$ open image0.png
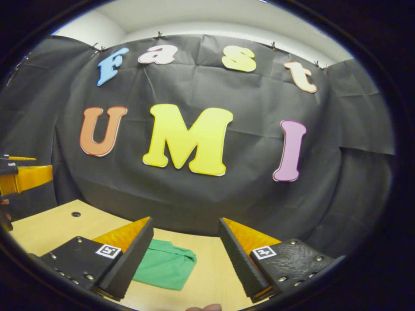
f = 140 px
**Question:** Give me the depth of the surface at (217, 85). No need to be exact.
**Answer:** Somewhere near 58 centimetres.

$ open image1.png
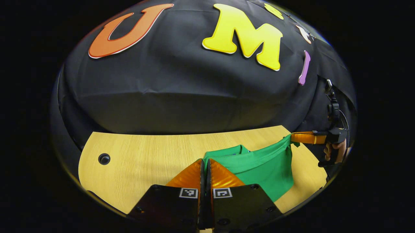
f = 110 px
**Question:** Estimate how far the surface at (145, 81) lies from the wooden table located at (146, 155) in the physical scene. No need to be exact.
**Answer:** They're about 24 centimetres apart.

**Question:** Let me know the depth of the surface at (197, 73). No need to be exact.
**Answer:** Looks like 24 centimetres.

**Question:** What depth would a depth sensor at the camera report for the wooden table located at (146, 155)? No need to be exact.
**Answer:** Roughly 26 centimetres.

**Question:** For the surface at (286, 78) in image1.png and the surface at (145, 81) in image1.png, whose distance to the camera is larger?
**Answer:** The surface at (286, 78) in image1.png sits farther back.

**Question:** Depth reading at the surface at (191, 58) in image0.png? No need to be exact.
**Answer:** 59 centimetres or so.

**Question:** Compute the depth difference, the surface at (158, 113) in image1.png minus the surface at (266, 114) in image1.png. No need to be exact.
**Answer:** Estimated -15 centimetres.

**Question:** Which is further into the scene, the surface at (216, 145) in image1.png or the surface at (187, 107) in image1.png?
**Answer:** The surface at (216, 145) in image1.png, by depth.

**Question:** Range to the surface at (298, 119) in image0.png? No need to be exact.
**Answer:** It's 56 centimetres away.

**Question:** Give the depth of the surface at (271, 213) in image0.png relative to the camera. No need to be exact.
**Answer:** 56 centimetres or so.

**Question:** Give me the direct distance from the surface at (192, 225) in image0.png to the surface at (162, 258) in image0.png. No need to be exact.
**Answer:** ~24 centimetres

